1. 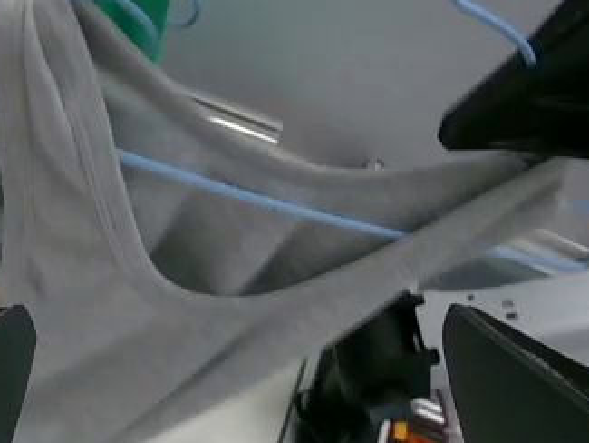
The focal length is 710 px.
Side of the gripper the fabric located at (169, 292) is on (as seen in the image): left
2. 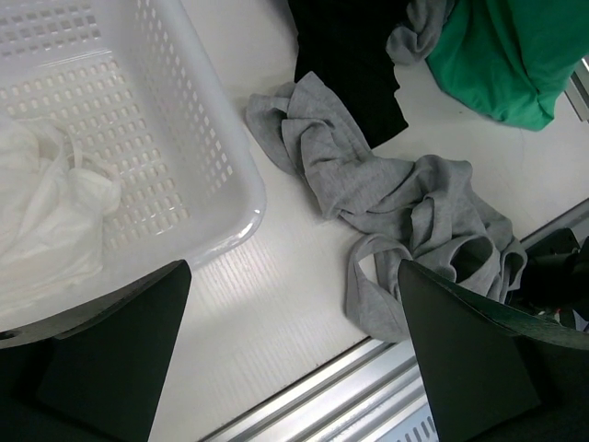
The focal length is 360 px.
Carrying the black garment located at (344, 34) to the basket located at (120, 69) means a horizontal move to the left in the frame.
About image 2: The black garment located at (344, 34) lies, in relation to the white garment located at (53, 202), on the right side of it in the image.
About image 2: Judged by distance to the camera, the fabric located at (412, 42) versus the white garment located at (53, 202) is farther.
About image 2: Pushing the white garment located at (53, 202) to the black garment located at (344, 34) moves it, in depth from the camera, farther
